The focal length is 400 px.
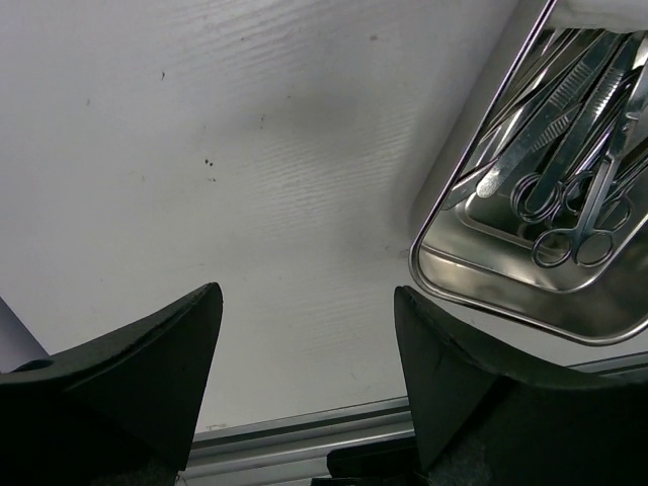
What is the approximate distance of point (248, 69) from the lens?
0.208 metres

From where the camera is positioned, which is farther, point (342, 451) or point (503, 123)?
point (342, 451)

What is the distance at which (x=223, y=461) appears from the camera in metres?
0.373

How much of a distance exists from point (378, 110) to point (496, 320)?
0.175 metres

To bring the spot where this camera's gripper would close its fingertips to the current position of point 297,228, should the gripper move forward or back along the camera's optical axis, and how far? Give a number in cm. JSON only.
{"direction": "forward", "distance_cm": 10.4}

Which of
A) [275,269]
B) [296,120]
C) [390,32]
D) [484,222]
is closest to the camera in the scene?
[390,32]

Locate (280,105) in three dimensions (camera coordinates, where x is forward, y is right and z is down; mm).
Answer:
(217, -22, -77)

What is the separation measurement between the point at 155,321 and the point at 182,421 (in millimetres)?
30

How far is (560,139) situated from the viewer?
21.9cm

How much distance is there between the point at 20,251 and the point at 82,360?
241 mm

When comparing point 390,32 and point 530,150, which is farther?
point 530,150

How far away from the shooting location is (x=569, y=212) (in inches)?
9.31

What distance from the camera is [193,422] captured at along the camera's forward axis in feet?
0.393

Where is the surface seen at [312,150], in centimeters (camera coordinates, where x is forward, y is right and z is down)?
(22.9, -0.5, -5.6)

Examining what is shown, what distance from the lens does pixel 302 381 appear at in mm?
321

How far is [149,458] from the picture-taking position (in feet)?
0.292

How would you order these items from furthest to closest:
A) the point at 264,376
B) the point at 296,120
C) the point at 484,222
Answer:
1. the point at 264,376
2. the point at 484,222
3. the point at 296,120

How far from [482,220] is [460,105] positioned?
0.232ft

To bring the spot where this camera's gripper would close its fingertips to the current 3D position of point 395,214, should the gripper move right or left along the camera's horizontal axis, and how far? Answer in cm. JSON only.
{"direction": "right", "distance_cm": 5.1}

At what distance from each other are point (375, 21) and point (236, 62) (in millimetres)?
73

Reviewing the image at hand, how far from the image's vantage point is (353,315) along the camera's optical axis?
0.945ft

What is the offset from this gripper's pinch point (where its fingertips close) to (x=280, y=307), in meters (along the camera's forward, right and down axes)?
(0.135, -0.024, 0.025)

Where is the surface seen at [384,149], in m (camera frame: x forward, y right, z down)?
(0.229, 0.036, -0.056)

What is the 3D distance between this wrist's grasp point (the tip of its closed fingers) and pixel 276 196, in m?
0.108

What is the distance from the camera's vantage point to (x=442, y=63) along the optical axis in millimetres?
206

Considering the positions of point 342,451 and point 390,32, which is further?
point 342,451

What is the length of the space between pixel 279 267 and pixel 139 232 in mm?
93
